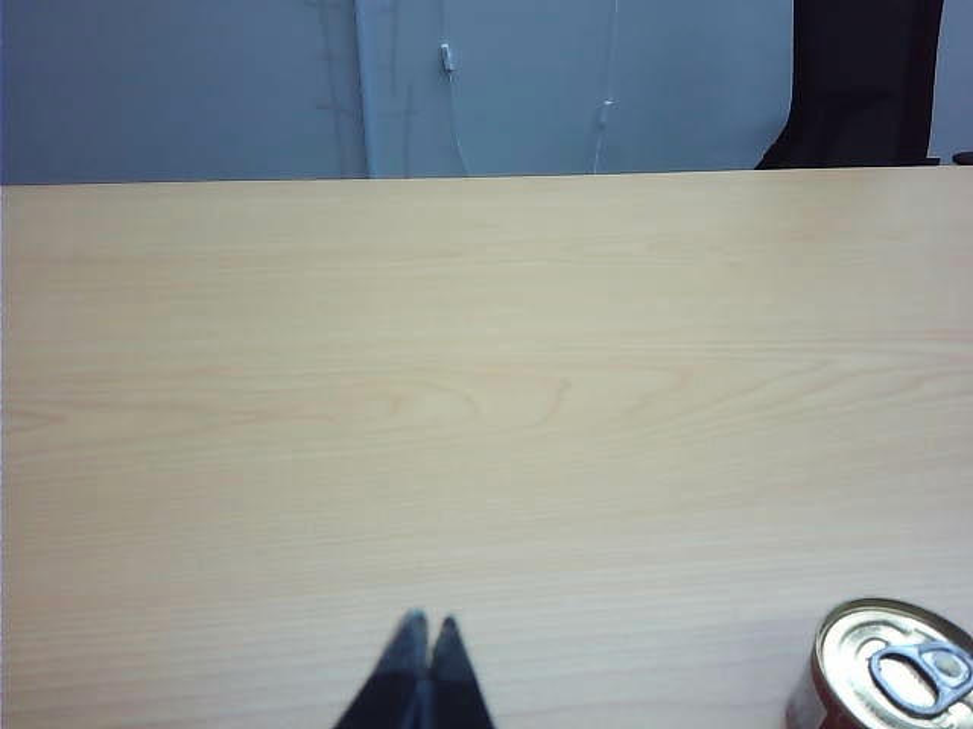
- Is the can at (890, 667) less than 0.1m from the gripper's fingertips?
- no
